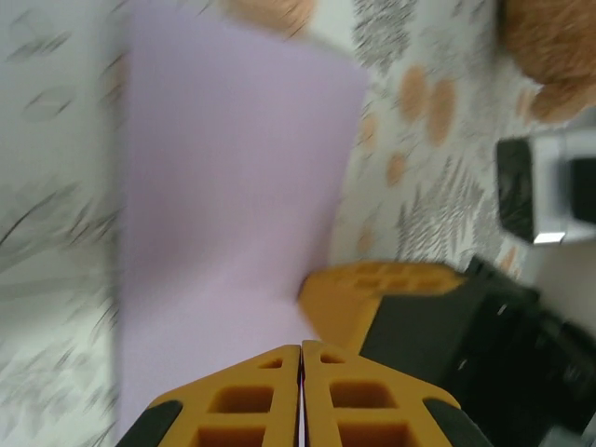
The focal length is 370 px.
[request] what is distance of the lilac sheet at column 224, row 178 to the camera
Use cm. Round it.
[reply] ~12cm
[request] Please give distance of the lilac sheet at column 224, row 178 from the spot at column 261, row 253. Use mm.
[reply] ~35mm
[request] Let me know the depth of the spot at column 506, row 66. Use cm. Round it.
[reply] ~28cm
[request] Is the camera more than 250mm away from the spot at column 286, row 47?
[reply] no
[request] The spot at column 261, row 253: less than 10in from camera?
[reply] yes
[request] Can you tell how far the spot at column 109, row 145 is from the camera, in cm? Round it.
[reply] ~9cm
